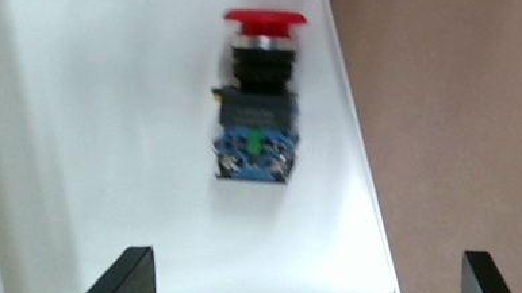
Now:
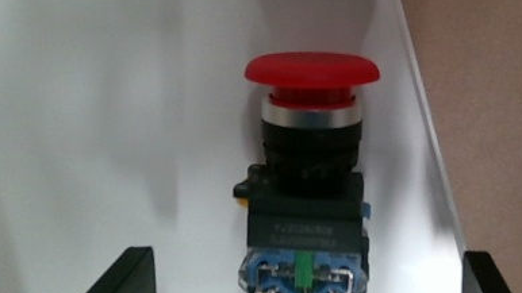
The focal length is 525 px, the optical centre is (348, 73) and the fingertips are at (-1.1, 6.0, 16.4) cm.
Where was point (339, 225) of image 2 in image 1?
[277, 112]
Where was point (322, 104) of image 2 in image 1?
[270, 35]
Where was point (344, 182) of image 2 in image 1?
[282, 85]
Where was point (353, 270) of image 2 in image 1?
[285, 142]
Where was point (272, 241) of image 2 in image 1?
[234, 120]
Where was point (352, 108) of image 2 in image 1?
[289, 41]
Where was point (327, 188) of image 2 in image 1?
[271, 88]
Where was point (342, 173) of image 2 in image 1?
[281, 79]
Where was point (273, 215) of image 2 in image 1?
[236, 103]
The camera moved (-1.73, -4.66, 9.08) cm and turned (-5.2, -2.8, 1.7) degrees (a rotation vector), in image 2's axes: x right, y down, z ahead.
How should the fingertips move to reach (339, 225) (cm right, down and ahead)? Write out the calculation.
Match in image 1: (277, 112)
Lens distortion: small
Without the rotation = (277, 112) rotated by (5.2, 2.8, -1.7) degrees = (304, 66)
Disparity in y = 66 - 225 = -159 px
Pixels from centre = 66 - 73 = -7 px
Depth = (focal length * move down - pixels from centre * move ahead) / disparity = (525 * (-4.66) - (-7) * 9.08) / (-159) = (-2446.5 - (-63.56)) / (-159) = -2382.94 / (-159) = 15.0 cm
Right of the camera = (x - centre x) * depth / focal length = (339 - 348) * 15.0 / 525 = -0.3 cm
Down from the camera = (y - centre y) * depth / focal length = (225 - 73) * 15.0 / 525 = 4.3 cm
Offset = (right, down, depth) - fingertips = (-0.3, 4.3, 15.0) - (-1.1, 6.0, 16.4) = (0.8, -1.7, -1.4) cm
Between the fingers? maybe
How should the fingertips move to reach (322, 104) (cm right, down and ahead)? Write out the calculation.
Match in image 1: (270, 35)
Lens distortion: small
Without the rotation = (270, 35) rotated by (5.2, 2.8, -1.7) degrees = (294, -11)
Disparity in y = -11 - 104 = -115 px
Pixels from centre = -11 - 73 = -84 px
Depth = (focal length * move down - pixels from centre * move ahead) / disparity = (525 * (-4.66) - (-84) * 9.08) / (-115) = (-2446.5 - (-762.72)) / (-115) = -1683.78 / (-115) = 14.6 cm
Right of the camera = (x - centre x) * depth / focal length = (322 - 348) * 14.6 / 525 = -0.7 cm
Down from the camera = (y - centre y) * depth / focal length = (104 - 73) * 14.6 / 525 = 0.9 cm
Offset = (right, down, depth) - fingertips = (-0.7, 0.9, 14.6) - (-1.1, 6.0, 16.4) = (0.4, -5.1, -1.8) cm
Between the fingers? no
